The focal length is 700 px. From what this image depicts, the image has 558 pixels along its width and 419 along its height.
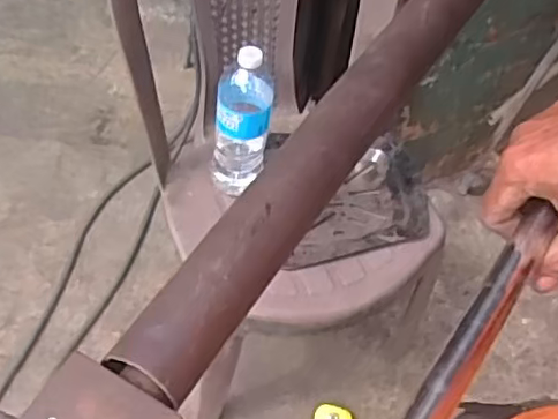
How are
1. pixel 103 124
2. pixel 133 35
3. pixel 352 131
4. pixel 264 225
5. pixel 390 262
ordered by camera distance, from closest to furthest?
pixel 264 225 → pixel 352 131 → pixel 133 35 → pixel 390 262 → pixel 103 124

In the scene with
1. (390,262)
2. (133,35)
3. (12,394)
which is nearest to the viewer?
(133,35)

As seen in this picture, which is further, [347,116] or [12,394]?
[12,394]

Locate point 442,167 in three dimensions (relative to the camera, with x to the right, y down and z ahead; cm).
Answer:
(37.4, -9.5, 168.6)

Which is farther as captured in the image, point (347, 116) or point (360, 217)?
point (360, 217)

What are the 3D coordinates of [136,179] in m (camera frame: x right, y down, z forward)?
(-0.334, -0.071, 1.613)

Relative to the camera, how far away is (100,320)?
1.41 metres

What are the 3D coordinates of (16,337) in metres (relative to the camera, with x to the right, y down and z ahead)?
(-0.535, 0.261, 1.362)

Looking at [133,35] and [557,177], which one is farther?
[133,35]

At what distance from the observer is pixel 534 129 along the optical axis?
44.4 centimetres

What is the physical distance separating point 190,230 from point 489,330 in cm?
68.6

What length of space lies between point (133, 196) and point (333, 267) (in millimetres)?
712

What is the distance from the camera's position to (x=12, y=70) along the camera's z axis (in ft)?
5.99

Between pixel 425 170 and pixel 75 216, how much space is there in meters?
0.81

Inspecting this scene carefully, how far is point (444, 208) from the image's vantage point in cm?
164.7

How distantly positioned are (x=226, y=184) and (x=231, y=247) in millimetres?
698

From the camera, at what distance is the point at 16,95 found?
1.78 meters

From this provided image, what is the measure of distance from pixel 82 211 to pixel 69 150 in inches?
8.15

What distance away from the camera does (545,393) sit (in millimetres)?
1428

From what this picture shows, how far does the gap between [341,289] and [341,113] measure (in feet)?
1.89

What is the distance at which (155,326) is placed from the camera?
13.89 inches

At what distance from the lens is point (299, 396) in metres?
1.35

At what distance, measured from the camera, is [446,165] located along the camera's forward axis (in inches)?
66.38
